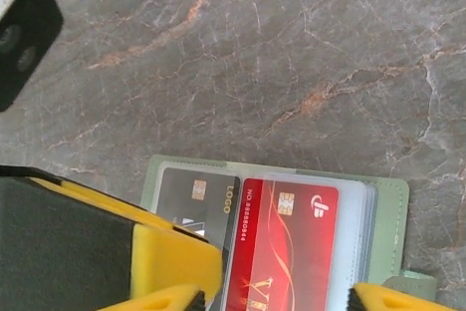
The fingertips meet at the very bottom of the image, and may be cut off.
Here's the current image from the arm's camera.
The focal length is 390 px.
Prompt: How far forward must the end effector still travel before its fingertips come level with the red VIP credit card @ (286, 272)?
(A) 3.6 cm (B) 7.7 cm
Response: B

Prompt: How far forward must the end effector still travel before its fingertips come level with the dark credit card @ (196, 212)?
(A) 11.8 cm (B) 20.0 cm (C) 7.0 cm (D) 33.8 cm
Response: A

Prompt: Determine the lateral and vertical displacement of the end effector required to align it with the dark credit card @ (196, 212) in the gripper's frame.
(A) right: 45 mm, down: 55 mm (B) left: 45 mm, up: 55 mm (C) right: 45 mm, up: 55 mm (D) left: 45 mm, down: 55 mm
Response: D

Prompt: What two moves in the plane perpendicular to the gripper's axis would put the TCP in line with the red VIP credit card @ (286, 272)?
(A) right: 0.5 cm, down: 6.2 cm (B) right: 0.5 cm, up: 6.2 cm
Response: A

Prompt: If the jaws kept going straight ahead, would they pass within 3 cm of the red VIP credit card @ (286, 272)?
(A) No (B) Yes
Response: A

